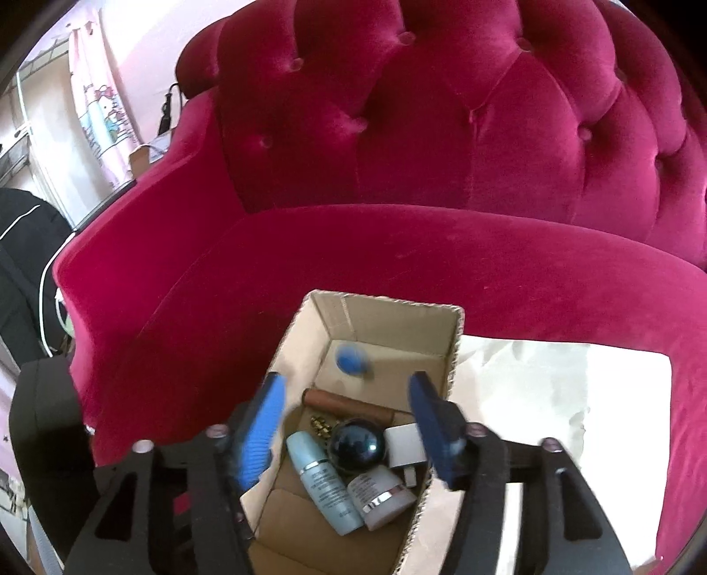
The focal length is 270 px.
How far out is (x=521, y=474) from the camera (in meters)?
0.06

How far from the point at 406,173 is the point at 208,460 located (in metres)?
0.41

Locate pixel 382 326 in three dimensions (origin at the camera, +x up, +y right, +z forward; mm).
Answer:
(-15, 26, 217)

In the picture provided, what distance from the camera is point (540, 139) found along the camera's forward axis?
25.0 cm

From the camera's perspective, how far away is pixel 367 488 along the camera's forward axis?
0.14 metres

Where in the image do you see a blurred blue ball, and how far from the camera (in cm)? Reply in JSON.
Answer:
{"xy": [351, 359], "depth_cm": 23.0}

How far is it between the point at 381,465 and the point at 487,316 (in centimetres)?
16.6

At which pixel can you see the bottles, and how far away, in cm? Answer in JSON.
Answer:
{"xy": [324, 486], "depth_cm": 15.4}

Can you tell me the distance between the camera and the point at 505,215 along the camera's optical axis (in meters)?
0.35

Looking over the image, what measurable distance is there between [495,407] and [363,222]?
0.30 m

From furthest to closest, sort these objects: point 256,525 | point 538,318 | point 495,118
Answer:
point 495,118, point 538,318, point 256,525

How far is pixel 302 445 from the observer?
178 millimetres

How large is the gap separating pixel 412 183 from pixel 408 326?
273 mm

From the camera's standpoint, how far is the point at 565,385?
169 millimetres

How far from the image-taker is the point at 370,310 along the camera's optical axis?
0.21 meters

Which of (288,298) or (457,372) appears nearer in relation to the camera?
(457,372)

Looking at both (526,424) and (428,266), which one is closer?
(526,424)

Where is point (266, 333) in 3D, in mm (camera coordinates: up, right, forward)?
(-28, -89, 281)

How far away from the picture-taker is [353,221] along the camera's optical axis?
15.33 inches
